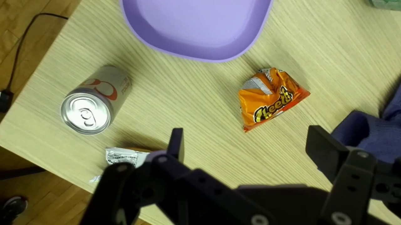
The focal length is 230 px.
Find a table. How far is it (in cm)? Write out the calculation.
Pixel: (188, 108)
Edges: (18, 96), (385, 96)
Size in pixels = 385 - 18 = 367 px
Real size ≈ 58.4 cm
Depth = focal length × real size / size in pixels = 230 × 58.4 / 367 = 36.6 cm
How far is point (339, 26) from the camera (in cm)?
32.5
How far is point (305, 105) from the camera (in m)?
0.38
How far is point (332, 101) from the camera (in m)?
0.38
